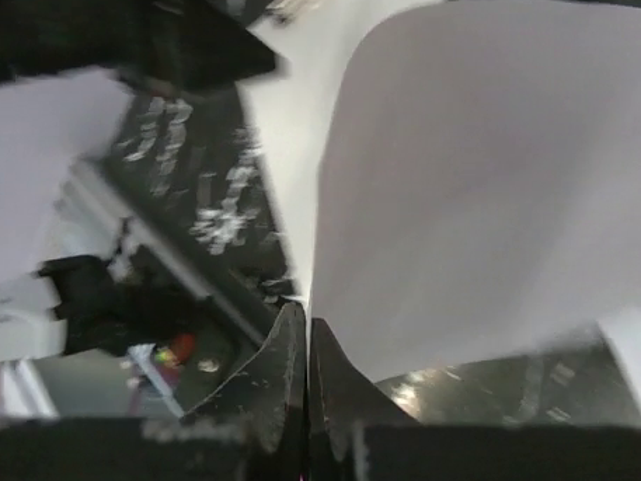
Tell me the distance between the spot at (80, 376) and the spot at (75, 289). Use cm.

29.2 centimetres

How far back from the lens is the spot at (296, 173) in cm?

51.9 centimetres

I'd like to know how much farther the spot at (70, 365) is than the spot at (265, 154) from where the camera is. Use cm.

18.7 centimetres

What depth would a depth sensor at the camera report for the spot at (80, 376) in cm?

71.7 centimetres

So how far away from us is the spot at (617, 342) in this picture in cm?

34.7 centimetres

